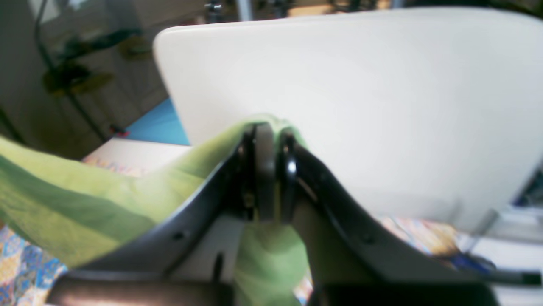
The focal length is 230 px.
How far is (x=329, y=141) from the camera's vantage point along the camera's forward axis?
0.48 m

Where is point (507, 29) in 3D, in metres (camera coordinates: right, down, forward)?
(0.307, -0.162, 0.297)

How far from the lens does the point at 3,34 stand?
118.5 centimetres

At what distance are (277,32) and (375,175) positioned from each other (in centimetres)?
35.5

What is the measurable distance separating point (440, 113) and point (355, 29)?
20.3 cm

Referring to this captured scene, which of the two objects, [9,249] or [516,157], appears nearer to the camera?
[516,157]

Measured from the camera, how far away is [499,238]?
1.580 feet

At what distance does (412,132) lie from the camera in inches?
16.67

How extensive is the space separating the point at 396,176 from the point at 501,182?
0.18 metres

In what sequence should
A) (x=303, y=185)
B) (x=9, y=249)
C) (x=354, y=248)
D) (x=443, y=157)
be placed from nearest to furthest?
(x=354, y=248) → (x=303, y=185) → (x=443, y=157) → (x=9, y=249)

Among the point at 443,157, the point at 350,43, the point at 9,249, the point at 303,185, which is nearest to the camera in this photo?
the point at 303,185

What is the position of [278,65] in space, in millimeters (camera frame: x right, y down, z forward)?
(13, -156, 409)

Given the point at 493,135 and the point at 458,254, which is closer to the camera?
the point at 493,135

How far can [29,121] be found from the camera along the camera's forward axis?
1356 mm

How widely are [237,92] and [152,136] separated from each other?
2.543ft

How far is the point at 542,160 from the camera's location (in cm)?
39.8

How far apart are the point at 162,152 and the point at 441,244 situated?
0.97 m

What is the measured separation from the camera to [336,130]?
0.46 m

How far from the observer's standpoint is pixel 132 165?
920 mm

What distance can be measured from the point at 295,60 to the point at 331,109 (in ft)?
0.37

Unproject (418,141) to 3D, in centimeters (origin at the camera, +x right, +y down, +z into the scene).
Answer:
(27.4, -2.3, 43.2)

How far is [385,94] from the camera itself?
15.43 inches
